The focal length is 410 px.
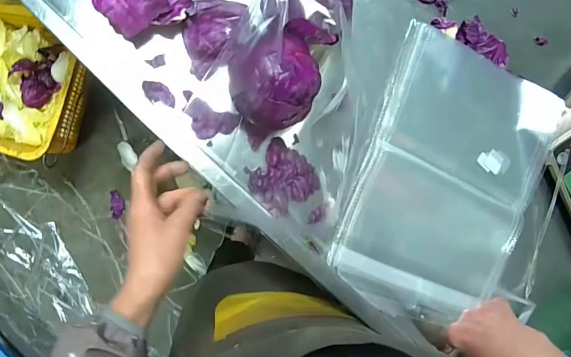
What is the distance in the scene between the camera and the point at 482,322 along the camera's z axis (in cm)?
35.3

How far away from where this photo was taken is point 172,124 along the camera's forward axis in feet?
1.49

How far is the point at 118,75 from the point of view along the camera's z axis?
43.9 centimetres

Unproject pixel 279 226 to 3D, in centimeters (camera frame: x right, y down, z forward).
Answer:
(-0.7, 5.5, 46.2)

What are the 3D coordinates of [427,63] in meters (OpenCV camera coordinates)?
(0.193, -0.151, 0.503)

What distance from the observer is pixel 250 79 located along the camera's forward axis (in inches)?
15.68

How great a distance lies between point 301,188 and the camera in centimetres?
47.6

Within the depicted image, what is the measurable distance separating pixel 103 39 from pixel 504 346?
22.26 inches

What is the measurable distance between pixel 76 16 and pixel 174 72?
16.2cm

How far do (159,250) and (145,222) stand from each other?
0.093 feet

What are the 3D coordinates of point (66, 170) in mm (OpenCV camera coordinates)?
(-712, -23, 1186)

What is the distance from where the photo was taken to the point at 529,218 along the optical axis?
541mm

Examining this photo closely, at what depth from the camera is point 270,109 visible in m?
0.40

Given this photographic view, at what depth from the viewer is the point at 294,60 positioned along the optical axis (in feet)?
1.29

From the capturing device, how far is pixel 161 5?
441 millimetres
